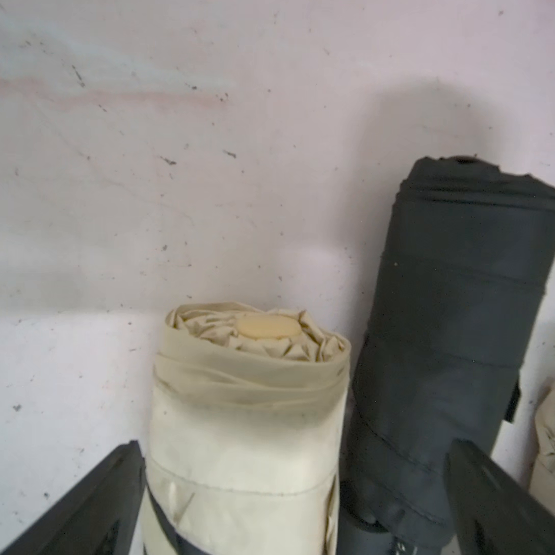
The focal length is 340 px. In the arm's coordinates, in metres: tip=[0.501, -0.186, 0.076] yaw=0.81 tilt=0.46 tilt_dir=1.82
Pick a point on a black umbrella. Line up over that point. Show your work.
Black umbrella: at (457, 316)
Going straight down, the gripper lands at: (291, 454)
Error right in the picture ≈ 0.055 m
Error up in the picture ≈ 0.035 m
Picture right, in the arm's axes = (cos(yaw), sin(yaw)) = (cos(0.81), sin(0.81)) = (0.689, 0.724)
Picture up, in the arm's axes = (-sin(yaw), cos(yaw)) = (-0.724, 0.689)
Move = error right × picture right + error up × picture up = 0.055 × (0.689, 0.724) + 0.035 × (-0.724, 0.689) = (0.013, 0.064) m
New position = tip + move = (0.501, -0.186) + (0.013, 0.064) = (0.514, -0.122) m
Length of the move = √(0.013² + 0.064²) = 0.065 m
Lined up to begin with (within 0.02 m)? 0.065 ≥ 0.02, so no
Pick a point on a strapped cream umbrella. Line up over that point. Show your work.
Strapped cream umbrella: at (246, 449)
Going straight down, the gripper lands at: (291, 454)
Error right in the picture ≈ -0.013 m
Error up in the picture ≈ 0.004 m
Picture right, in the arm's axes = (cos(yaw), sin(yaw)) = (cos(0.81), sin(0.81)) = (0.689, 0.724)
Picture up, in the arm's axes = (-sin(yaw), cos(yaw)) = (-0.724, 0.689)
Move = error right × picture right + error up × picture up = -0.013 × (0.689, 0.724) + 0.004 × (-0.724, 0.689) = (-0.012, -0.007) m
New position = tip + move = (0.501, -0.186) + (-0.012, -0.007) = (0.489, -0.193) m
Length of the move = √((-0.012)² + (-0.007)²) = 0.014 m
Lined up to begin with (within 0.02 m)? 0.014 < 0.02, so yes
